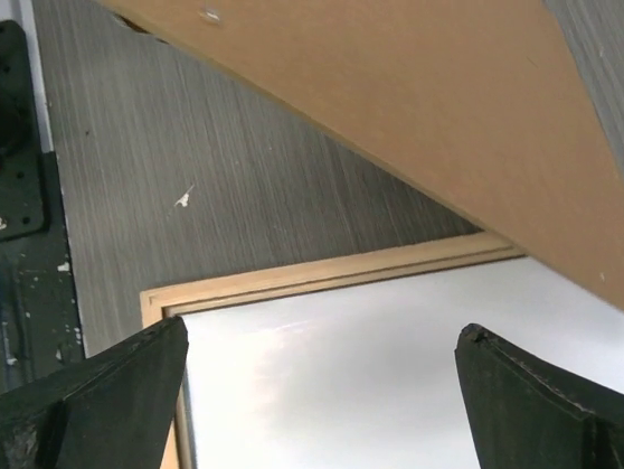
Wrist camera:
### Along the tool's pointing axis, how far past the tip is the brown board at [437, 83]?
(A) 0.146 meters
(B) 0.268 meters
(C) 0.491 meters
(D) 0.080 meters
D

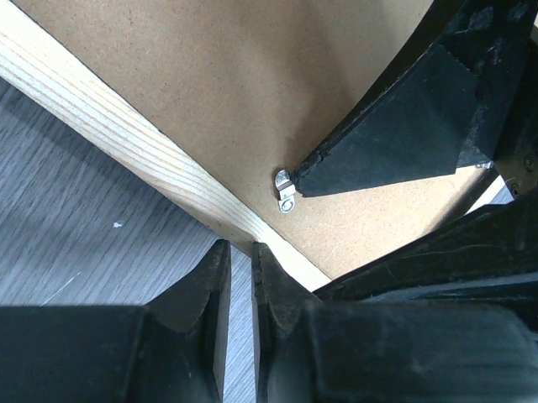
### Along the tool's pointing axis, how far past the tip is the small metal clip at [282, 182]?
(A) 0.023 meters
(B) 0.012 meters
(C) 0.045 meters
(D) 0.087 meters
A

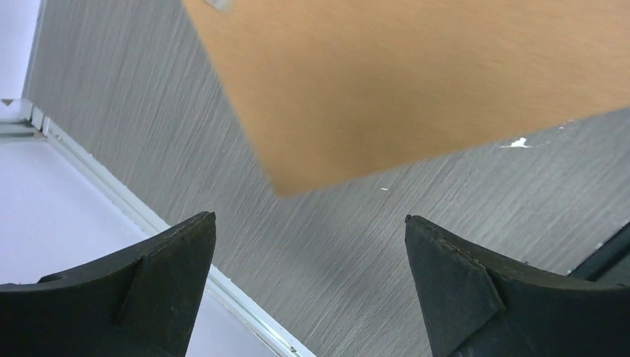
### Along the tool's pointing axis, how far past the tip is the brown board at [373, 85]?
0.014 meters

